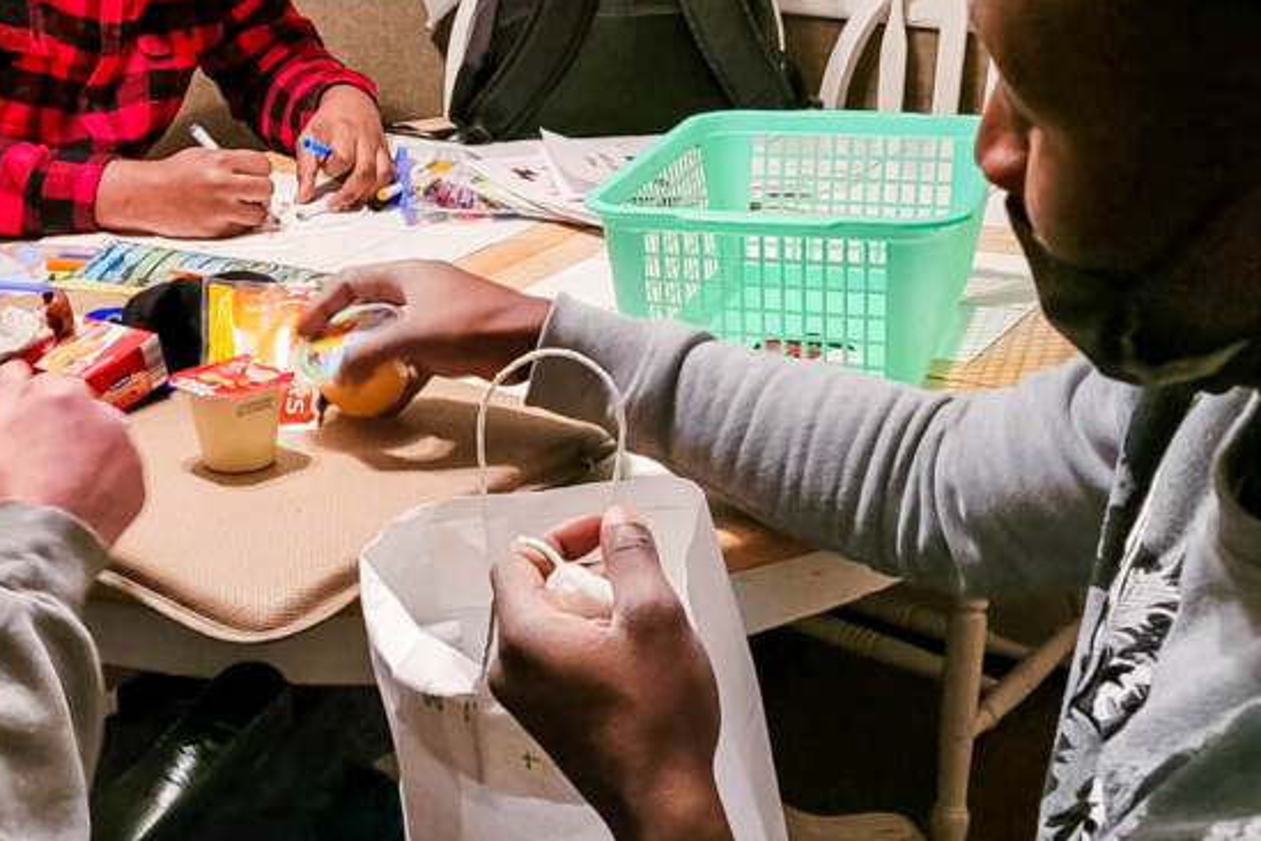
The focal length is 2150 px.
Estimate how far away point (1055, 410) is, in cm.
127.9
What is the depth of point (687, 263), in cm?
152.5
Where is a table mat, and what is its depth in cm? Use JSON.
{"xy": [212, 515], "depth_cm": 135.0}
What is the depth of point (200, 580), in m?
1.281
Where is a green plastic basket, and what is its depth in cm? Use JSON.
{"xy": [802, 233], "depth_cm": 143.9}
